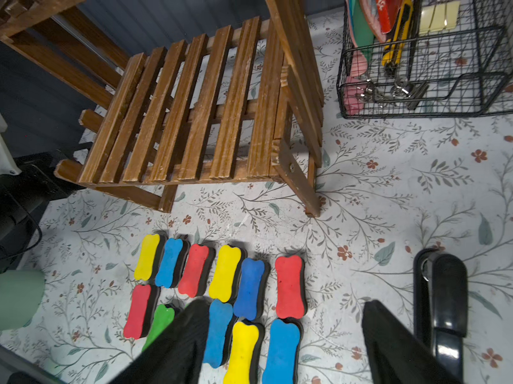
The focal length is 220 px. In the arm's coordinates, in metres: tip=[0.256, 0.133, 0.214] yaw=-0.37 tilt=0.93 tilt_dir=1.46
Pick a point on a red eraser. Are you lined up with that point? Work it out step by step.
Red eraser: at (291, 307)
Going straight down, the gripper lands at: (340, 299)
Offset right in the picture ≈ -0.060 m
Offset up in the picture ≈ -0.009 m
Picture right, in the arm's axes = (cos(yaw), sin(yaw)) = (cos(-0.37), sin(-0.37)) = (0.932, -0.362)
Picture up, in the arm's axes = (-sin(yaw), cos(yaw)) = (0.362, 0.932)
Move = offset right · picture right + offset up · picture up = -0.060 · (0.932, -0.362) + (-0.009) · (0.362, 0.932) = (-0.059, 0.013) m
Goal = tip + move = (0.256, 0.133) + (-0.059, 0.013) = (0.197, 0.146) m
Length of the move = √((-0.059)² + 0.013²) = 0.060 m
Lined up (within 0.02 m)? 0.060 ≥ 0.02, so no
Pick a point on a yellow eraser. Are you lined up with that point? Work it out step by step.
Yellow eraser: at (223, 287)
Going straight down, the gripper lands at: (340, 299)
Offset right in the picture ≈ -0.165 m
Offset up in the picture ≈ 0.012 m
Picture right, in the arm's axes = (cos(yaw), sin(yaw)) = (cos(-0.37), sin(-0.37)) = (0.932, -0.362)
Picture up, in the arm's axes = (-sin(yaw), cos(yaw)) = (0.362, 0.932)
Move = offset right · picture right + offset up · picture up = -0.165 · (0.932, -0.362) + 0.012 · (0.362, 0.932) = (-0.149, 0.071) m
Goal = tip + move = (0.256, 0.133) + (-0.149, 0.071) = (0.107, 0.204) m
Length of the move = √((-0.149)² + 0.071²) = 0.165 m
Lined up (within 0.02 m)? 0.165 ≥ 0.02, so no
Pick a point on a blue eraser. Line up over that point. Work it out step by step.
Blue eraser: at (255, 268)
Going straight down, the gripper lands at: (340, 299)
Offset right in the picture ≈ -0.113 m
Offset up in the picture ≈ 0.035 m
Picture right, in the arm's axes = (cos(yaw), sin(yaw)) = (cos(-0.37), sin(-0.37)) = (0.932, -0.362)
Picture up, in the arm's axes = (-sin(yaw), cos(yaw)) = (0.362, 0.932)
Move = offset right · picture right + offset up · picture up = -0.113 · (0.932, -0.362) + 0.035 · (0.362, 0.932) = (-0.093, 0.074) m
Goal = tip + move = (0.256, 0.133) + (-0.093, 0.074) = (0.163, 0.207) m
Length of the move = √((-0.093)² + 0.074²) = 0.119 m
Lined up before moving (within 0.02 m)? 0.119 ≥ 0.02, so no
